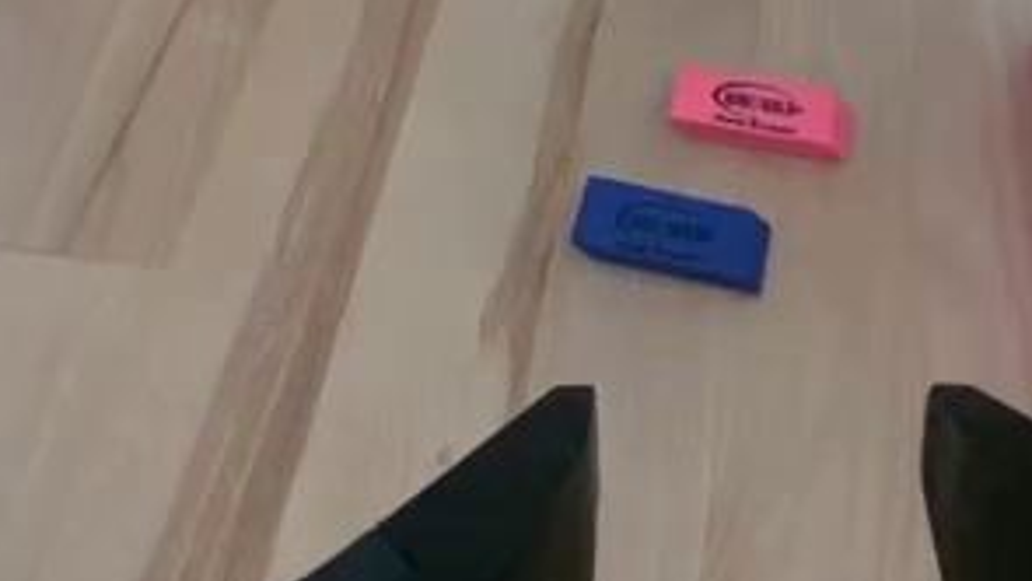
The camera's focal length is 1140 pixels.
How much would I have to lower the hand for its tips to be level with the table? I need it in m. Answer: The drop is 0.149 meters.
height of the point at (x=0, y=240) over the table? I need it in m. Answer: Its height is 0.000 meters.
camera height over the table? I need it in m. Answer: It's 0.251 meters up.
